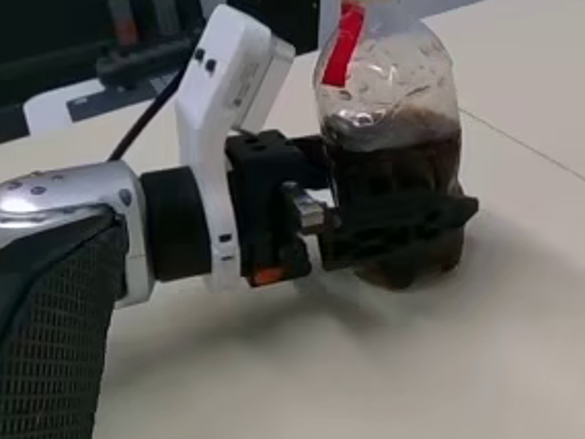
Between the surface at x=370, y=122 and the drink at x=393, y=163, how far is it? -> Approx. 2.1cm.
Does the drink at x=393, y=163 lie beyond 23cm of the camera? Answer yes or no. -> Yes.
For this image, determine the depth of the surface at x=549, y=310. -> Approx. 35.8cm.
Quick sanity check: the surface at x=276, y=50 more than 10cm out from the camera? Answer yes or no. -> Yes.
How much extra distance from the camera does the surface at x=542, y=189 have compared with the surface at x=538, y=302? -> Approx. 7.9cm.
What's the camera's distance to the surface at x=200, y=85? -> Approx. 33.4cm.
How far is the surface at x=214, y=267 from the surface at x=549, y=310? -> Approx. 14.7cm.
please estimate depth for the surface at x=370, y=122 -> Approx. 34.2cm.
